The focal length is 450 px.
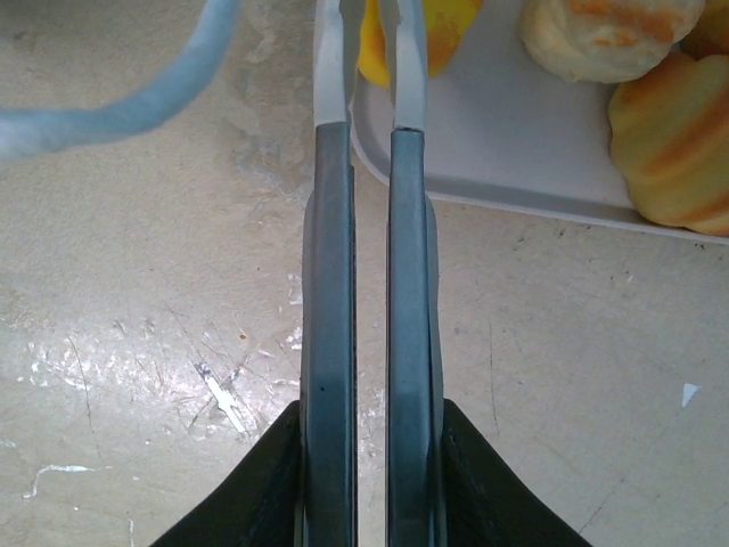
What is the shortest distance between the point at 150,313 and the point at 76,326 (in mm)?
31

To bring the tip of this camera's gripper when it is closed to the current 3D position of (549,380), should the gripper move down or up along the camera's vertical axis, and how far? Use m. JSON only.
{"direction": "down", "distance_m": 0.023}

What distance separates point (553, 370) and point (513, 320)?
3.6cm

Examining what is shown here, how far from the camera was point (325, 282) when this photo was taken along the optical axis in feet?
0.268

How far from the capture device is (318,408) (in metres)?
0.077

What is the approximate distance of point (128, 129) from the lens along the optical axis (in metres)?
0.182

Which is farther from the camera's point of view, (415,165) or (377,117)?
(377,117)

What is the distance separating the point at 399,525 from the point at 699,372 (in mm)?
238

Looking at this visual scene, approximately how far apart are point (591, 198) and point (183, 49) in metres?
0.192

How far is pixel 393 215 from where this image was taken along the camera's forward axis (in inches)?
3.39

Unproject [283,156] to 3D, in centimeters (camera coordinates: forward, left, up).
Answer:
(19.1, 3.5, 4.9)

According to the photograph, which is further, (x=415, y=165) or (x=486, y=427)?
(x=486, y=427)

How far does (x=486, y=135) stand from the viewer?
19.9 cm

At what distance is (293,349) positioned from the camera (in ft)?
0.675

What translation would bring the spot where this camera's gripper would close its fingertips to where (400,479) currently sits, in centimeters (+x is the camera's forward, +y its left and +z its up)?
(-2.0, -0.5, -0.3)

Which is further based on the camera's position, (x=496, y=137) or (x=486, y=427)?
(x=486, y=427)

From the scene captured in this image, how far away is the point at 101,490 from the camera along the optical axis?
0.671 feet

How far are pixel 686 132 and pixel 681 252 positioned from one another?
0.253ft

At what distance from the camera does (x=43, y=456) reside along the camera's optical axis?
198 mm

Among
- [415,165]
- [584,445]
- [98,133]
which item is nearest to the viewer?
[415,165]

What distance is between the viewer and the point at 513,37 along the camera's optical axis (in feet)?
0.636

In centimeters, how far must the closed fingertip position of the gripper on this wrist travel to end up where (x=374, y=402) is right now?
12.4

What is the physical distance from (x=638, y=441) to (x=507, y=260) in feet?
0.423

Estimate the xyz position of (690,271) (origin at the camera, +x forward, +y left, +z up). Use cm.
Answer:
(22.7, -16.7, 0.0)

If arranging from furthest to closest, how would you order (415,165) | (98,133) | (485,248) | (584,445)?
1. (584,445)
2. (485,248)
3. (98,133)
4. (415,165)

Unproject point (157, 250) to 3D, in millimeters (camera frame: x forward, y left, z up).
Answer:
(191, 89, 9)

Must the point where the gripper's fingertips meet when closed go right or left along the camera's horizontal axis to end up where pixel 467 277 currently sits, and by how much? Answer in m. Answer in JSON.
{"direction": "right", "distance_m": 0.047}
